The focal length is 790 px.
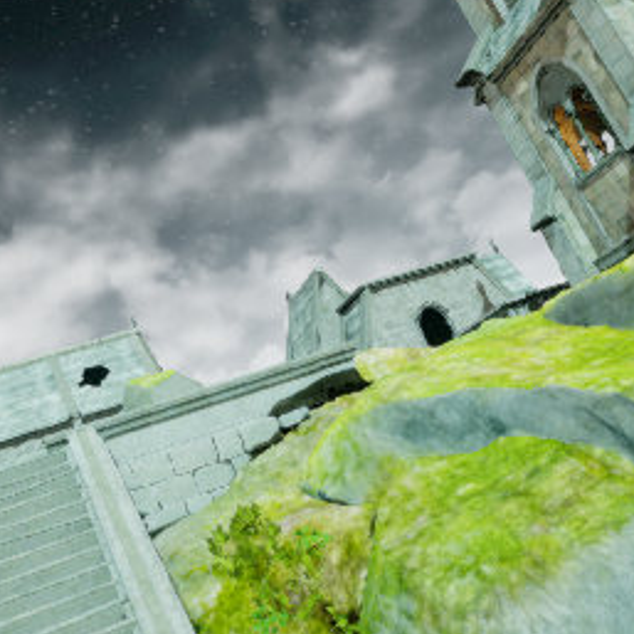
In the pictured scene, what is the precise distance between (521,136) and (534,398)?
517 inches

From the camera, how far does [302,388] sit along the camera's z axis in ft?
50.1

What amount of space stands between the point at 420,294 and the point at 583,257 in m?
17.5

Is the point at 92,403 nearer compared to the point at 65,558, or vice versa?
the point at 65,558

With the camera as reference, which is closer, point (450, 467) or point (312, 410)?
point (450, 467)

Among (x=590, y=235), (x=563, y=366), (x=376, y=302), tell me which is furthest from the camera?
(x=376, y=302)

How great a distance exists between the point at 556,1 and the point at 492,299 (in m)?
21.4

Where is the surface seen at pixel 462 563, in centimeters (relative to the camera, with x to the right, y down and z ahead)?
(156, 273, 956)

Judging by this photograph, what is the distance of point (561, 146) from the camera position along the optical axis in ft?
70.9

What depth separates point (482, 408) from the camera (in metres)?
11.9

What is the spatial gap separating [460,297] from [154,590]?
31.1 m

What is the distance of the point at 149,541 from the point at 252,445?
3.40 m

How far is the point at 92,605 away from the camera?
33.4 ft

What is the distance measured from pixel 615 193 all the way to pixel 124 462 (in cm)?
1375

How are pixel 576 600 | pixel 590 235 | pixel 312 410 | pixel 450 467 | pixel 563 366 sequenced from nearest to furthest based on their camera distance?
pixel 576 600 → pixel 450 467 → pixel 563 366 → pixel 312 410 → pixel 590 235

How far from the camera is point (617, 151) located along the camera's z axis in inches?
780

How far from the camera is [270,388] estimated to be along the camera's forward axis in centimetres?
1508

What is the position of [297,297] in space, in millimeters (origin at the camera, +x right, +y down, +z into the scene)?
(-1346, -1269, 44570)

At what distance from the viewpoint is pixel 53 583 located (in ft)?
34.1

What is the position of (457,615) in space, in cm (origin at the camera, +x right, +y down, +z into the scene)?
(140, 310, 900)

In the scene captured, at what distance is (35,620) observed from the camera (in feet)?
32.5

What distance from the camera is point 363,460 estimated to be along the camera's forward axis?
40.3ft

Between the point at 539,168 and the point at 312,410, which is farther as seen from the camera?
the point at 539,168
